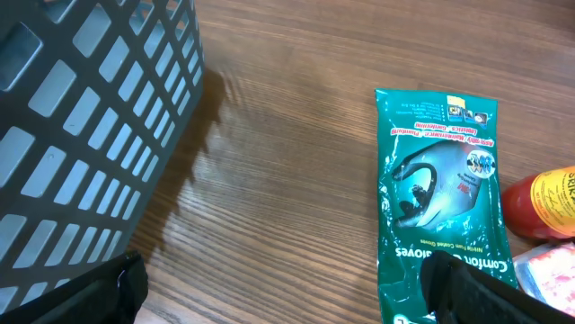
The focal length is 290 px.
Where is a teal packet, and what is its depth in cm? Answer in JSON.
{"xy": [437, 184], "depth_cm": 30.1}
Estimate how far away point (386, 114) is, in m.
0.328
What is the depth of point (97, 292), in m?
0.072
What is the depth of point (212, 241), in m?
0.300
